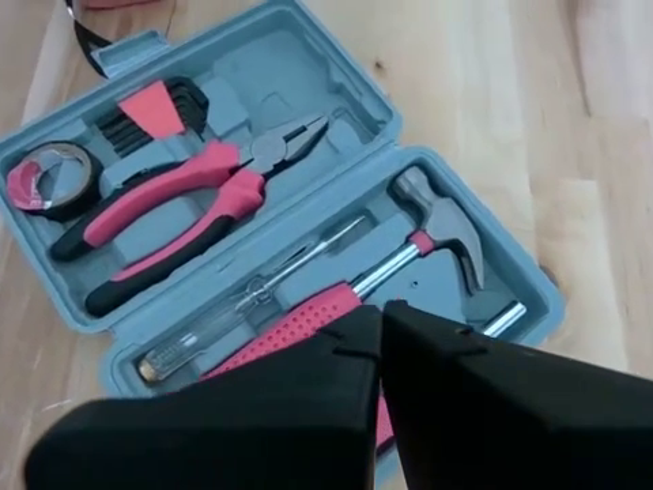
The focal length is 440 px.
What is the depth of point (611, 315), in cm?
24.9
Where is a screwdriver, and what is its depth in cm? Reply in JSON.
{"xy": [166, 358], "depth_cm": 20.9}
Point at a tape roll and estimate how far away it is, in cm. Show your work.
Position in the image: (61, 208)
Edges: (7, 181), (97, 181)
Size in the image = 97 - 7 = 90 px
Physical size ≈ 4.5 cm
Depth = focal length * physical size / size in the image = 440 * 4.5 / 90 = 22.0 cm
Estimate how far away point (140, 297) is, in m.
0.215
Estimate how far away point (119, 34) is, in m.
0.289
